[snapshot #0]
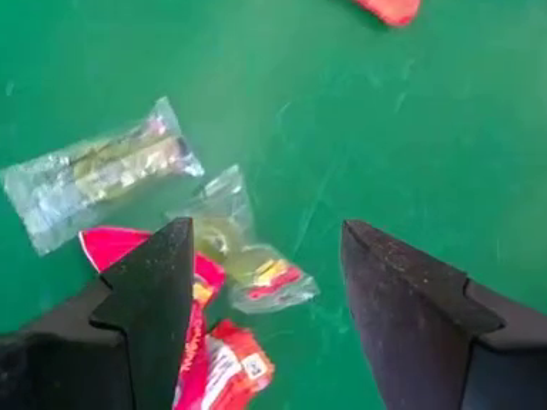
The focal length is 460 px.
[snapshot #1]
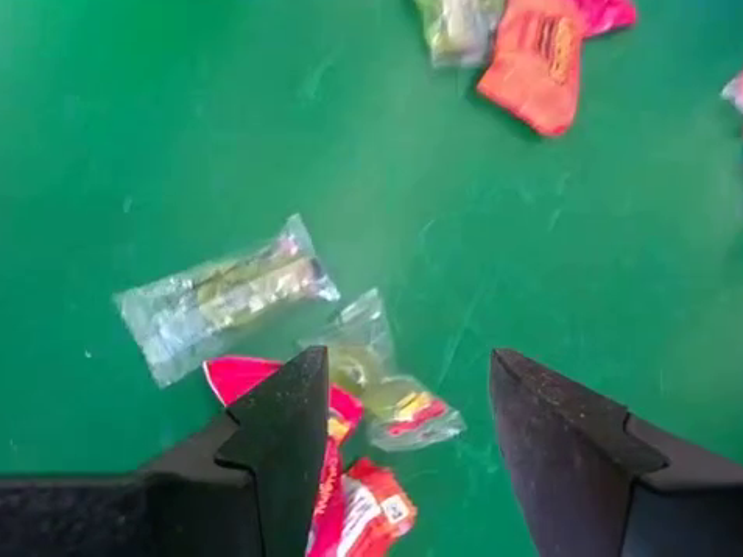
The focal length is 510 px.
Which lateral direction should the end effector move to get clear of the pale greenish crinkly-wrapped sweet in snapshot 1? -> right
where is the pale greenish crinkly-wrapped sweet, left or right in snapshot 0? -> left
